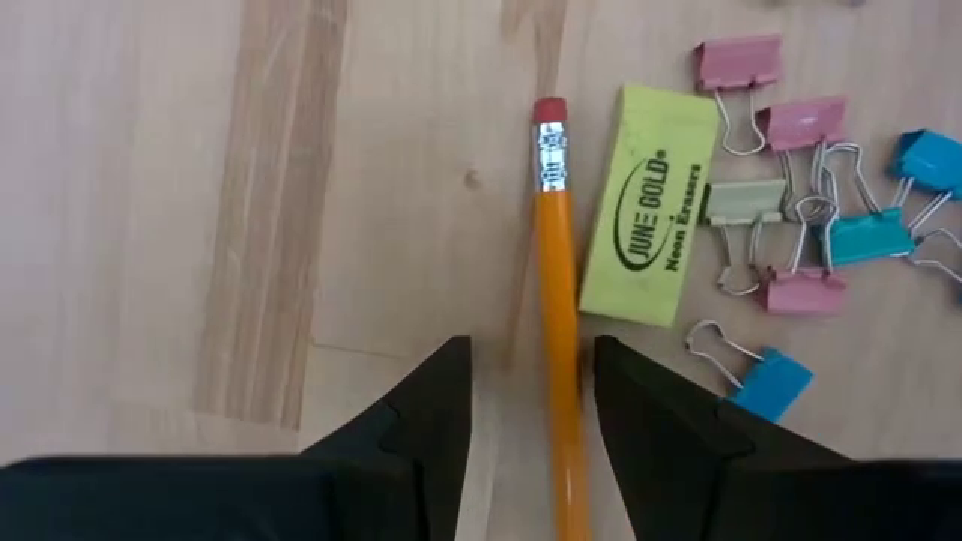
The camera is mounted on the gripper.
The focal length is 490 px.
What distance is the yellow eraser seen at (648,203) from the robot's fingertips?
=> Roughly 4.2 cm
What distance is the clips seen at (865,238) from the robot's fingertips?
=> Roughly 6.8 cm
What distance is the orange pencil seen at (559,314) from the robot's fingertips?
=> Roughly 2.0 cm
